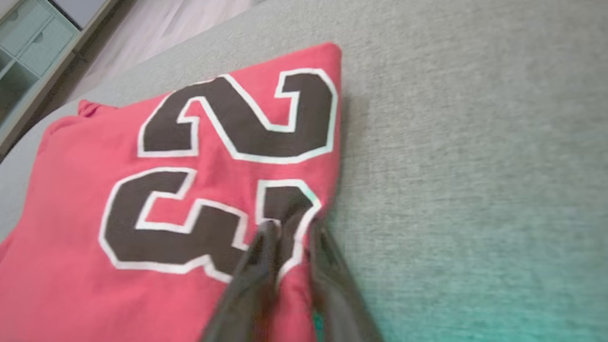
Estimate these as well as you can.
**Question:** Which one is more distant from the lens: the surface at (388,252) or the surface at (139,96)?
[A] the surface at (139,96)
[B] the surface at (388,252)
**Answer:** [A]

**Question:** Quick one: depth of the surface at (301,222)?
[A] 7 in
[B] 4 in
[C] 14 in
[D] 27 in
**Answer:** [B]

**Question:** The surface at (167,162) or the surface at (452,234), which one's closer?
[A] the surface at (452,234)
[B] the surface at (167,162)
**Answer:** [A]

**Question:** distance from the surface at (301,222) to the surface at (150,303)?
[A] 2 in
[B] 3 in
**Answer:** [A]

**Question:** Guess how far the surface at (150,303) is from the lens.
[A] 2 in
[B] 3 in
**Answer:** [B]

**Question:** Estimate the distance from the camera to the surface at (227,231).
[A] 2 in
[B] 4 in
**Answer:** [B]

